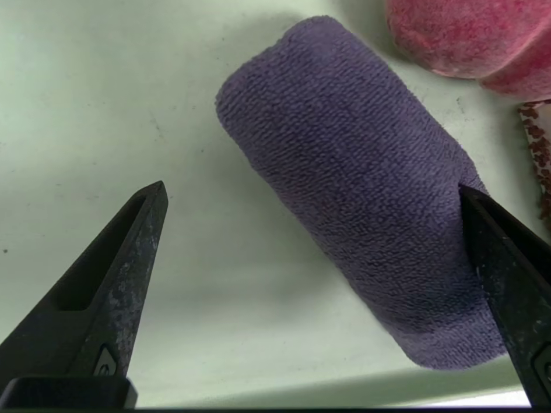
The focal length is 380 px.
Q1. Estimate the real-world distance between the rolled grey-purple towel at pixel (358, 187) and pixel (182, 335). Answer in a sentence.
A1. The distance is about 0.104 m.

Q2. Depth-wise, which is further back, pixel (530, 166) or the rolled grey-purple towel at pixel (358, 187)? Answer in a sentence.
A2. I'd go with pixel (530, 166).

Q3. How far into the scene is pixel (182, 335), counting from the camera? Answer in a sentence.
A3. The depth is 0.158 m.

Q4. hey which is further back, pixel (208, 27) or pixel (264, 82)
Tell me briefly.
A4. Pixel (208, 27), I'd say.

Q5. What's the depth of pixel (362, 329) in this frame? Answer in a sentence.
A5. The camera is 0.158 m from pixel (362, 329).

